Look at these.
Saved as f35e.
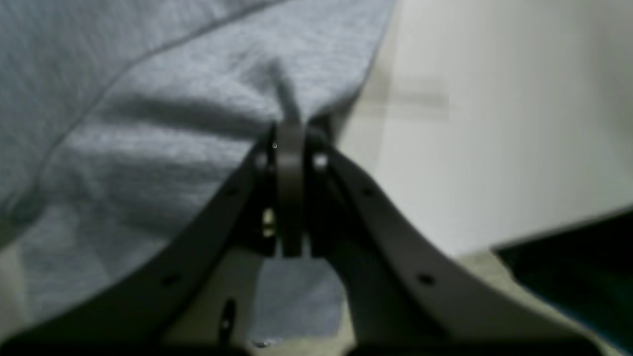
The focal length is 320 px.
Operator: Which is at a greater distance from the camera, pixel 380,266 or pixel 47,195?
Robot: Pixel 47,195.
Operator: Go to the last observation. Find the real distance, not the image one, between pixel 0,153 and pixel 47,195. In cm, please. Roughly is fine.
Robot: 3 cm.
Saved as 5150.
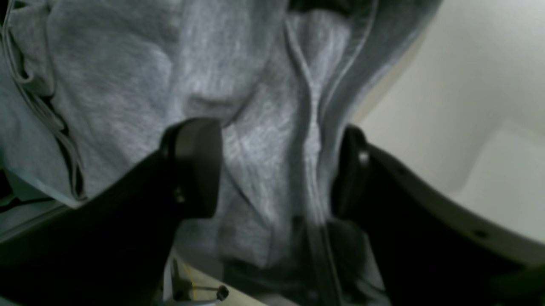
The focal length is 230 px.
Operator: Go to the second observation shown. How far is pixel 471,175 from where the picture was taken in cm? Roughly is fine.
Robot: 9 cm.
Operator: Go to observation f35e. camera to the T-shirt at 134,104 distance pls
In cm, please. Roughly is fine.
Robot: 14 cm.
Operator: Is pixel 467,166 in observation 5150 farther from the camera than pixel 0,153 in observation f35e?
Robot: No.
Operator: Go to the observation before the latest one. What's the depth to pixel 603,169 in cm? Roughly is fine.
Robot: 15 cm.
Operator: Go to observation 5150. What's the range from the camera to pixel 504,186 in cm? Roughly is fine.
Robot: 8 cm.
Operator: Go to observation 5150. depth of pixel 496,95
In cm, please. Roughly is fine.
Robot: 8 cm.
